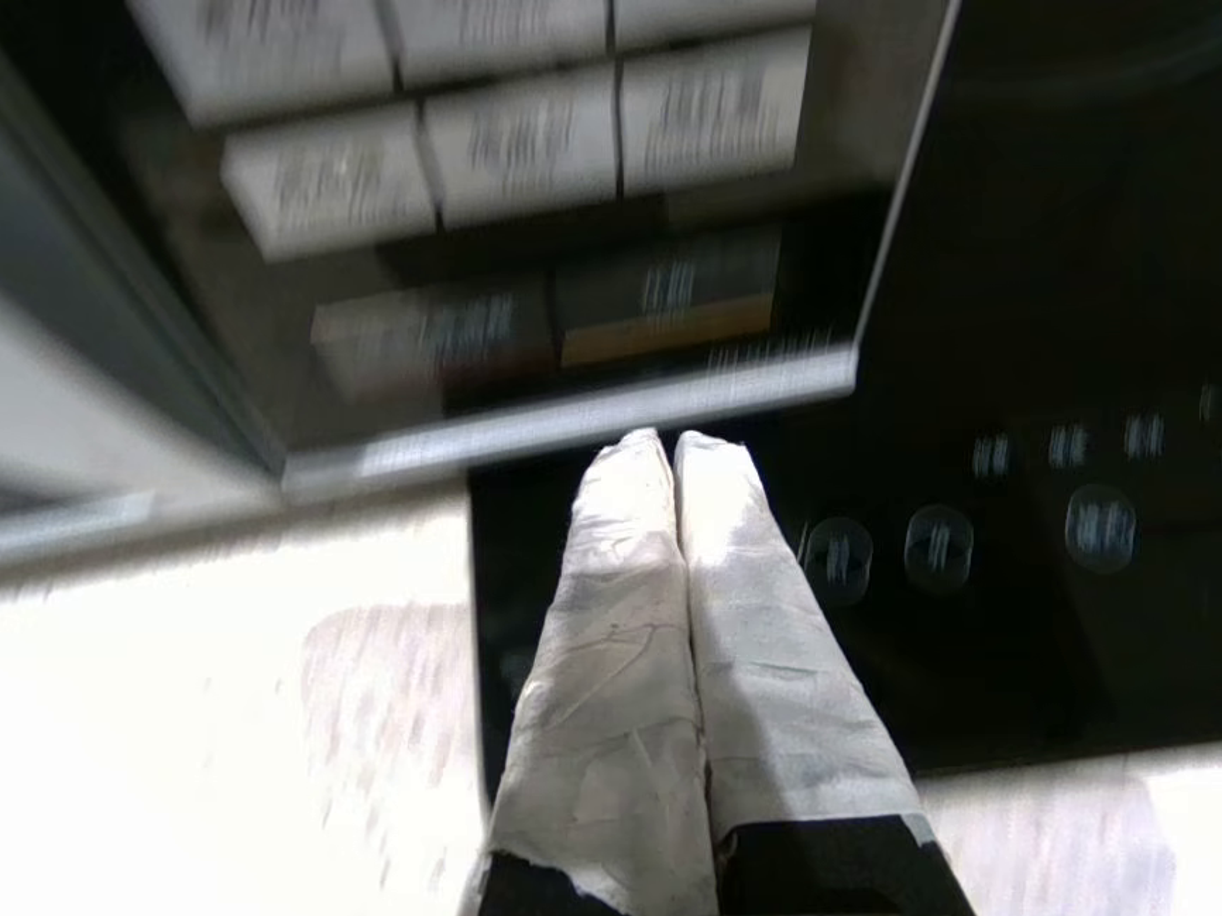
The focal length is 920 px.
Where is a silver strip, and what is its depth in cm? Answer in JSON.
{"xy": [425, 453], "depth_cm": 16.1}
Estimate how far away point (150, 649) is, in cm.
19.0
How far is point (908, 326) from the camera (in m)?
0.199
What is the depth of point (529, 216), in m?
0.119
